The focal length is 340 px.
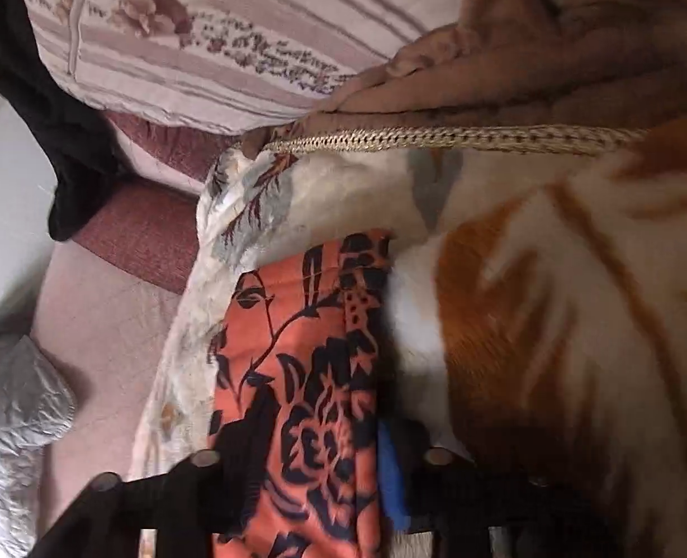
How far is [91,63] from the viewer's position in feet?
0.54

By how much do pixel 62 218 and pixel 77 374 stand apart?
0.21 m

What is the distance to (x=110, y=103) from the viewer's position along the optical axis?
0.25 m

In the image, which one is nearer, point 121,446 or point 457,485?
point 457,485

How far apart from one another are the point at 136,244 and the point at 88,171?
11.6 centimetres

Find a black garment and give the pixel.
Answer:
[45,94]

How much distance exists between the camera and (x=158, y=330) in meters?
0.37

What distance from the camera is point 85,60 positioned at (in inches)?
6.28

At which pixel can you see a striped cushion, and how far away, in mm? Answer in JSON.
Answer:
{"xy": [230, 21], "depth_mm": 127}

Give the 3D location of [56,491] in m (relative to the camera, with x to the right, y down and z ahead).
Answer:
(-0.429, 0.314, 0.302)

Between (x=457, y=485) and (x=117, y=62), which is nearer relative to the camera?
(x=457, y=485)

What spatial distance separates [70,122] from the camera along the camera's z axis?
272mm

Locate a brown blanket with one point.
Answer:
(564, 48)

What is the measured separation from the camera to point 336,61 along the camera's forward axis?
0.16 meters

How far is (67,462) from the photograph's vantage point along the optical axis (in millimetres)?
314

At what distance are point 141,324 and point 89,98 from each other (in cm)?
27.2

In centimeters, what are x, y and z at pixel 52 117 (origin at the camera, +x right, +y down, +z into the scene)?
(-33.4, -20.1, 25.9)

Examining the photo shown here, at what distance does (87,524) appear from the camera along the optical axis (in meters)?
0.04

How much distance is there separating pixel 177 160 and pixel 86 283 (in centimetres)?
19.3

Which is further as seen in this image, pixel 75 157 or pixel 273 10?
pixel 75 157
